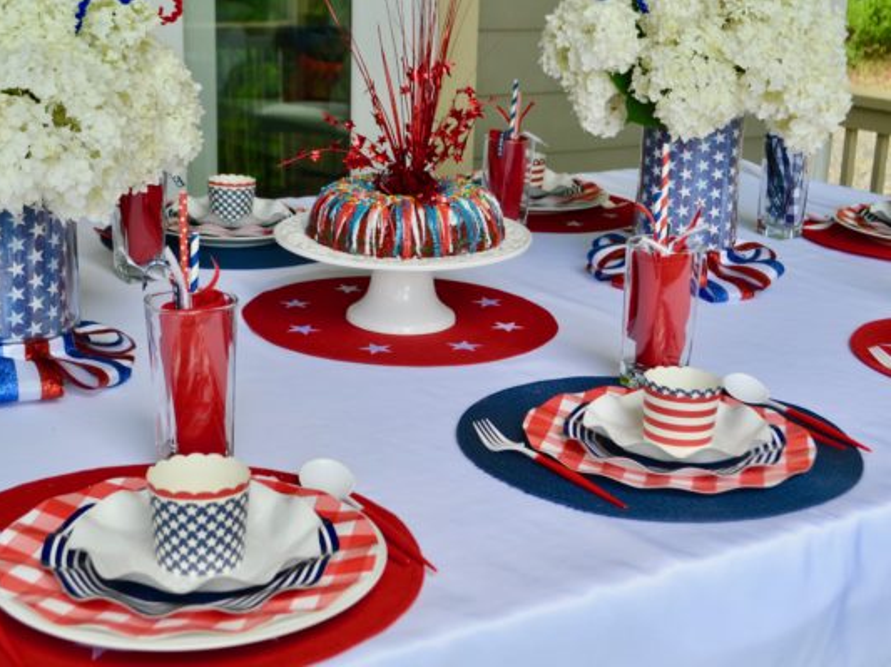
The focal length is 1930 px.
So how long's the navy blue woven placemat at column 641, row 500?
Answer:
Roughly 0.36 m
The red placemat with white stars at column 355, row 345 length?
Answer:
Roughly 0.36 m
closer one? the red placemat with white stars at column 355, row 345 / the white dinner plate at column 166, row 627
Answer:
The white dinner plate
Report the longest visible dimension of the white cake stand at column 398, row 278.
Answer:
Roughly 0.28 m
